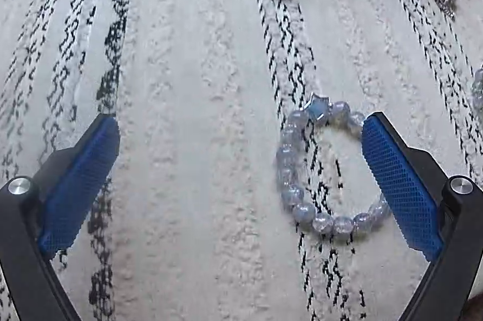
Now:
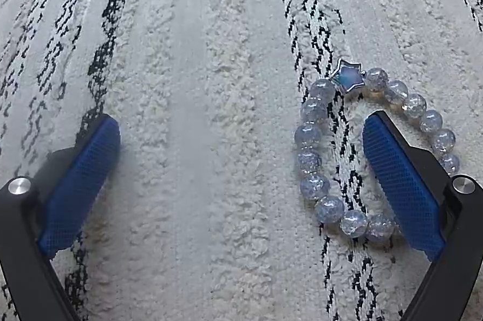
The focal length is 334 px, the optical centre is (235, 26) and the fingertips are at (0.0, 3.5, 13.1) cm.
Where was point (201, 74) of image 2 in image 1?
[198, 103]
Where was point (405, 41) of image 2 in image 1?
[366, 77]
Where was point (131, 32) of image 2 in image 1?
[133, 61]
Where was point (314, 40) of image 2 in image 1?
[290, 75]
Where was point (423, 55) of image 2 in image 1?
[380, 89]
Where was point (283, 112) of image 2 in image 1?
[266, 135]
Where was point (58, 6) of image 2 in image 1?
[60, 30]
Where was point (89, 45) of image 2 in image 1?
[95, 71]
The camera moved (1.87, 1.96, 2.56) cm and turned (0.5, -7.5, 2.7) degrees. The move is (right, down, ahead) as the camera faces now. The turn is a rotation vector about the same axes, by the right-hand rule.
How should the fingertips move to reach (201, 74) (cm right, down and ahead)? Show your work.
In image 1: (198, 103)
Lens distortion: small
Without the rotation = (198, 103) rotated by (-0.5, 7.5, -2.7) degrees = (246, 106)
Disparity in x = 246 - 201 = 45 px
Pixels from centre = 246 - 235 = 11 px
Depth = (focal length × move right - pixels from centre × move ahead) / disparity = (334 × 1.87 - 11 × 2.56) / 45 = (624.58 - 28.16) / 45 = 596.42 / 45 = 13.3 cm
Right of the camera = (x - centre x) × depth / focal length = (201 - 235) × 13.3 / 334 = -1.4 cm
Down from the camera = (y - centre y) × depth / focal length = (74 - 26) × 13.3 / 334 = 1.9 cm
Offset = (right, down, depth) - fingertips = (-1.4, 1.9, 13.3) - (0.0, 3.5, 13.1) = (-1.4, -1.6, 0.2) cm
Between the fingers? maybe
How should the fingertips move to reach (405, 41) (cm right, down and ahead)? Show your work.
In image 1: (366, 77)
Lens distortion: large, but it has little effect on this depth
Without the rotation = (366, 77) rotated by (-0.5, 7.5, -2.7) degrees = (422, 76)
Disparity in y = 76 - 41 = 35 px
Pixels from centre = 76 - 26 = 50 px
Depth = (focal length × move down - pixels from centre × move ahead) / disparity = (334 × 1.96 - 50 × 2.56) / 35 = (654.64 - 128) / 35 = 526.64 / 35 = 15.0 cm
Right of the camera ≈ 8.4 cm
Down from the camera ≈ 0.7 cm
Offset = (right, down, depth) - fingertips = (8.4, 0.7, 15.0) - (0.0, 3.5, 13.1) = (8.4, -2.8, 1.9) cm
Between the fingers? no
